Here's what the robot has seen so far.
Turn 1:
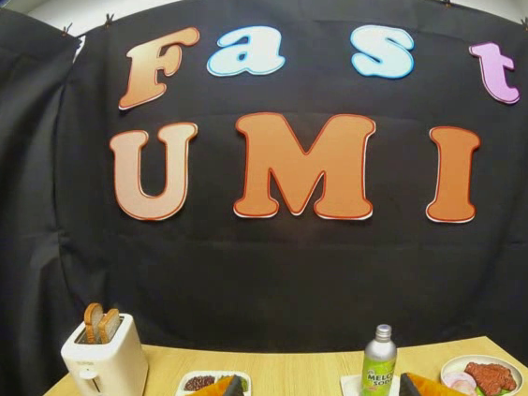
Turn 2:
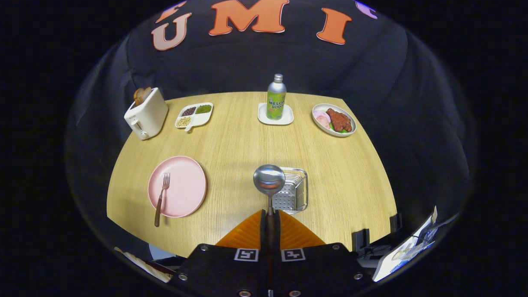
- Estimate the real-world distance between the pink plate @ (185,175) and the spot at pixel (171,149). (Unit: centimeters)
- Straight line: 14.9 cm.
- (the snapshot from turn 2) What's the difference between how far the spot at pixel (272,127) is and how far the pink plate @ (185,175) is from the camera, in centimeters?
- Around 13.9 cm, I think.
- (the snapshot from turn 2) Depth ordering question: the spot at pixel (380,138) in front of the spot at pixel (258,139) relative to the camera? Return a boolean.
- False
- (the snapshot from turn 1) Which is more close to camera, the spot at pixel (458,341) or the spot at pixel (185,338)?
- The spot at pixel (458,341) is the nearer one.
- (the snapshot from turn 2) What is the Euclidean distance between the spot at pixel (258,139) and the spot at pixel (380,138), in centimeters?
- Best guess: 86.1 cm.
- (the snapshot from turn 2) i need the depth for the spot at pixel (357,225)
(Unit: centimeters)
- About 25.9 cm.
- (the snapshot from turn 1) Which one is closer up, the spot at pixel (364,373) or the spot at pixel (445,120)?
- Pretty sure it's the spot at pixel (364,373).
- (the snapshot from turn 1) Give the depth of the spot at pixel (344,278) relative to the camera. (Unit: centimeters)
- About 75.0 cm from the camera.
